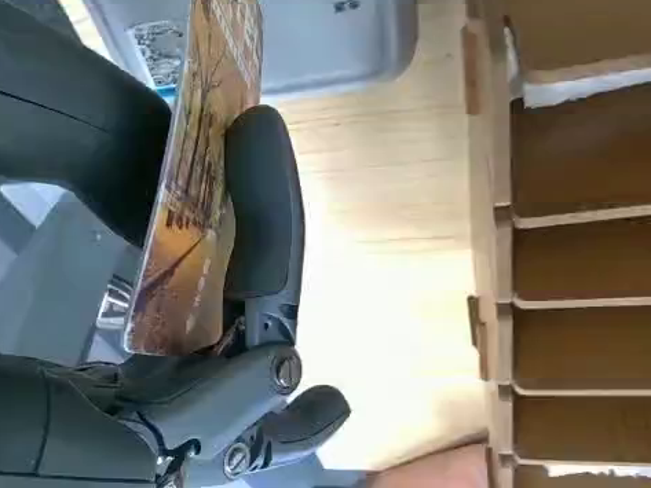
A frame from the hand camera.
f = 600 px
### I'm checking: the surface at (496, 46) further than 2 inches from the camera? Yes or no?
yes

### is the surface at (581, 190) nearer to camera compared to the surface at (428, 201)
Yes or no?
yes

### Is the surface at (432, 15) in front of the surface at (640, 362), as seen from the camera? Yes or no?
no

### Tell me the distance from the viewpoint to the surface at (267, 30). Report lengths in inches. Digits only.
6.4

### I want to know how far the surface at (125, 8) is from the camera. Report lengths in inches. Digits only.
6.4

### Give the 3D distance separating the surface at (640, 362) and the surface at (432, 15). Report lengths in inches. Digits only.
4.6

